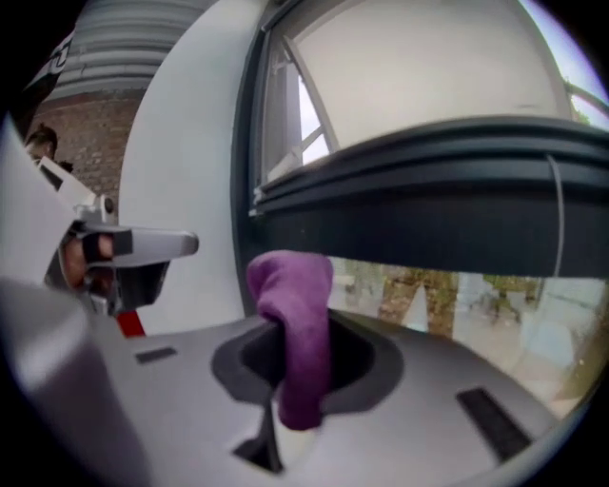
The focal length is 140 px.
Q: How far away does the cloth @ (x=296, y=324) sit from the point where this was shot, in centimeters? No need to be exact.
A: 8 cm
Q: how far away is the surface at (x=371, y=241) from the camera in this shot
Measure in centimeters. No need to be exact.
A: 14 cm
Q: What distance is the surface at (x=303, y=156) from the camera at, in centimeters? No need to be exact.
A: 38 cm
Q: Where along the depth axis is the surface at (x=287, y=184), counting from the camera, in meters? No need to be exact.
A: 0.20 m
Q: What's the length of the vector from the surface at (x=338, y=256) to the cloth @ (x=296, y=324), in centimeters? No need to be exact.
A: 10 cm
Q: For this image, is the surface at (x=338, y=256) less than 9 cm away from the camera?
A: No
